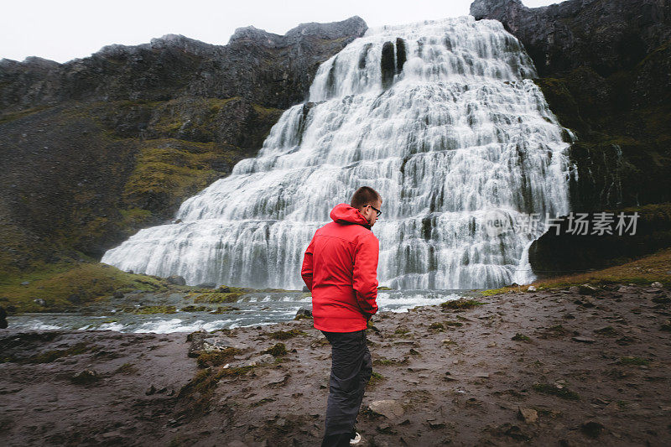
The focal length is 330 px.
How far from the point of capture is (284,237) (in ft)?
86.5

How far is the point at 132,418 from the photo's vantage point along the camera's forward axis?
13.8ft

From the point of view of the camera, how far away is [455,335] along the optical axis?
22.5 ft

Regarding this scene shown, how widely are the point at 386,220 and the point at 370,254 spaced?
22127 millimetres

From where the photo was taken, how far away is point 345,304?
3.15m

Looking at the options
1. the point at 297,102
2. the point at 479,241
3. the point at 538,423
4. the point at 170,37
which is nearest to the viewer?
the point at 538,423

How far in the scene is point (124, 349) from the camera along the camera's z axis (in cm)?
808

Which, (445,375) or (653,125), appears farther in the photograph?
(653,125)

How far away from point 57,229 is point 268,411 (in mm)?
37533

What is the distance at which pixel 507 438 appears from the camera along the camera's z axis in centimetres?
294

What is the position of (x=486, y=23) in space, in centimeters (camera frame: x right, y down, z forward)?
(2126, -2819, 4691)

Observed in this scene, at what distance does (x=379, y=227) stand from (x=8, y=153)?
42.6 metres

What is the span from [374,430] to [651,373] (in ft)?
10.7

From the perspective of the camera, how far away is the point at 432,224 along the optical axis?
2248 cm

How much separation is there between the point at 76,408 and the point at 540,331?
7.56 m

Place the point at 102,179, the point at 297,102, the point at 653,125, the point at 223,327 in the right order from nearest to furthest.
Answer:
1. the point at 223,327
2. the point at 653,125
3. the point at 102,179
4. the point at 297,102

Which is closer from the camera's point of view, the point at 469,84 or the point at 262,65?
the point at 469,84

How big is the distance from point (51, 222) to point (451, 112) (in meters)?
39.6

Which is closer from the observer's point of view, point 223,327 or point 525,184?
point 223,327

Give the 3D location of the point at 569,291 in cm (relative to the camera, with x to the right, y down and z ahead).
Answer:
(691, 200, 979)

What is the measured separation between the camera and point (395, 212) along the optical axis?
25.8 meters

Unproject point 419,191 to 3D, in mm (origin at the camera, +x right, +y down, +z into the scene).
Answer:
(6556, -2479, 25828)

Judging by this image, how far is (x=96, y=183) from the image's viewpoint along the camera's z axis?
129 feet
